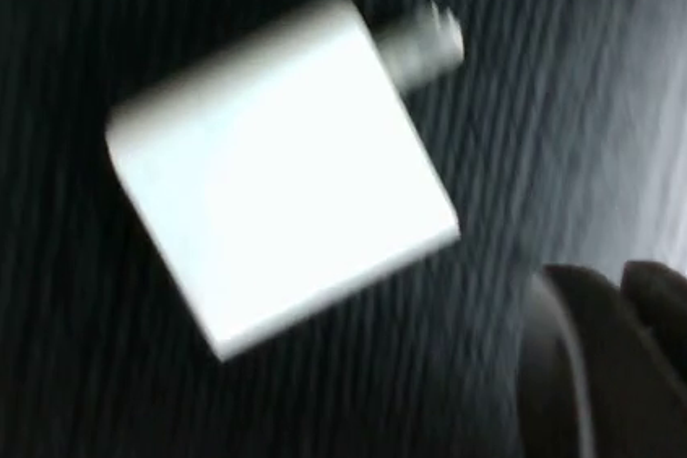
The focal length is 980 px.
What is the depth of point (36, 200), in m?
0.21
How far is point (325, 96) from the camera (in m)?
0.18
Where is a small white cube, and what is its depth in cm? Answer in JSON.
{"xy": [283, 185], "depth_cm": 18.0}
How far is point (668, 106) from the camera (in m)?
0.21
